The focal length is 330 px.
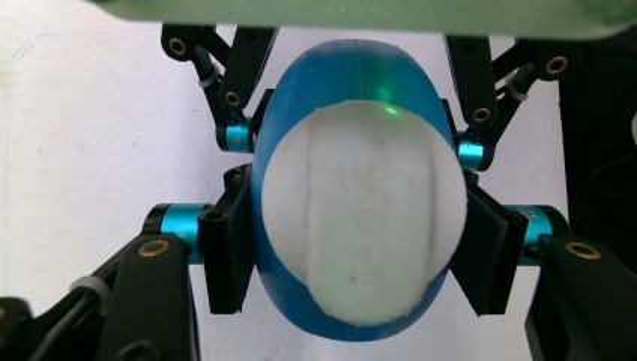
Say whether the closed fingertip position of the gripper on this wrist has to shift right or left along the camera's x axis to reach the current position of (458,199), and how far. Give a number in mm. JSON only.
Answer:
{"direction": "right", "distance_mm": 20}

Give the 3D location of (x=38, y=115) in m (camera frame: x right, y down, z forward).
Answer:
(-0.245, -0.057, 0.283)

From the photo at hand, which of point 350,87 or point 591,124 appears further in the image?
point 591,124

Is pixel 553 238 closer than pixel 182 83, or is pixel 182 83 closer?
pixel 553 238

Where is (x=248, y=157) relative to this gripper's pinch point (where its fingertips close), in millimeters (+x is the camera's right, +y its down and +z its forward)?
(-69, -27, 164)

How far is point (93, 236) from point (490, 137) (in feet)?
1.01

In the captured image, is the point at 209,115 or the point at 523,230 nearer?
the point at 523,230

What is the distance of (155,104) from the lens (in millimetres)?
281

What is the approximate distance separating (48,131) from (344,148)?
0.33m

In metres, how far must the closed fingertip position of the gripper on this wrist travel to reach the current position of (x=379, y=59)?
0.05

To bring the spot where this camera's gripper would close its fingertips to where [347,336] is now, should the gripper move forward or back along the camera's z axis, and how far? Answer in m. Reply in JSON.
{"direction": "back", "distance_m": 0.025}

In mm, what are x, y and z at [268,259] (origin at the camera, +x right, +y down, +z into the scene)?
(-14, 21, 88)

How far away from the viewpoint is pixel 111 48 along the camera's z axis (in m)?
0.28

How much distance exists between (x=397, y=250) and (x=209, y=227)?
0.04 m

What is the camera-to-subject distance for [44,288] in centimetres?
27.6

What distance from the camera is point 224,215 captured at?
77 mm

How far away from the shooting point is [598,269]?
63 mm

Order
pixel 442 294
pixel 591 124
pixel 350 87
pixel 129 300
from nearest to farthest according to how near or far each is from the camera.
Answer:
pixel 129 300
pixel 350 87
pixel 442 294
pixel 591 124

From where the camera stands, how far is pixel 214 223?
0.07 meters

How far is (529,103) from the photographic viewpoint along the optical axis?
0.28 m

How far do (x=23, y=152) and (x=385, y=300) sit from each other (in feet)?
1.15

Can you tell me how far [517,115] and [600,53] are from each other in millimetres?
210

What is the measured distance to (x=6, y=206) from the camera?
0.28 m

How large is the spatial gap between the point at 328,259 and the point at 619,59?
0.49 metres

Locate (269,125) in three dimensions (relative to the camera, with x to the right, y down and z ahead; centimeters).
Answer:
(-1.3, -1.5, 8.7)

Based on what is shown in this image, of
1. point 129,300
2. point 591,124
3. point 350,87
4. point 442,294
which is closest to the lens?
point 129,300

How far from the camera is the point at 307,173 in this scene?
0.212 ft
